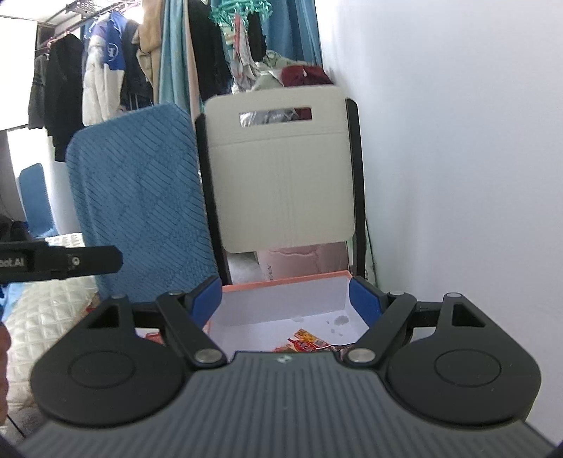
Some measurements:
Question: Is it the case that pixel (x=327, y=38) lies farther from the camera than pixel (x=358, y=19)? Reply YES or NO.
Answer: YES

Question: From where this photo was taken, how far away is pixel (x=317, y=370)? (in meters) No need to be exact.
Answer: 0.05 meters or so.

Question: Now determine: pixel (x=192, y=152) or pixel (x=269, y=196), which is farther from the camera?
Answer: Pixel (x=269, y=196) sits farther back.

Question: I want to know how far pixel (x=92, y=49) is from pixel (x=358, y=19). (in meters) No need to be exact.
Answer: approx 1.31 meters

